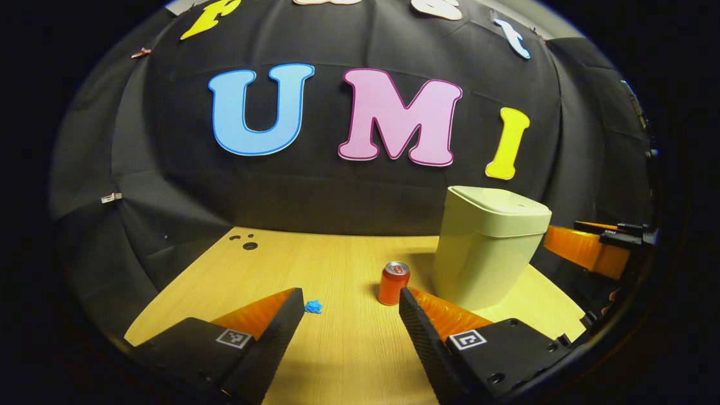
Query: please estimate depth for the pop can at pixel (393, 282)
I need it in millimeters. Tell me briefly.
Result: Close to 403 millimeters.
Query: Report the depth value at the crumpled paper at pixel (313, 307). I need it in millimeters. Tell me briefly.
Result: Somewhere near 386 millimeters.
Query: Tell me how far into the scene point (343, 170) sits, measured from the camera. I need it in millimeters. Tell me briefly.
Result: Maybe 610 millimeters.
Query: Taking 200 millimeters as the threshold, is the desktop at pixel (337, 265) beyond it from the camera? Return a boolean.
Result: True
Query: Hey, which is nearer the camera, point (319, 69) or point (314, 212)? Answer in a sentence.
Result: It looks like point (319, 69) is nearer.
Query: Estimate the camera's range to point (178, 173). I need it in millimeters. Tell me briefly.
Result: Close to 522 millimeters.
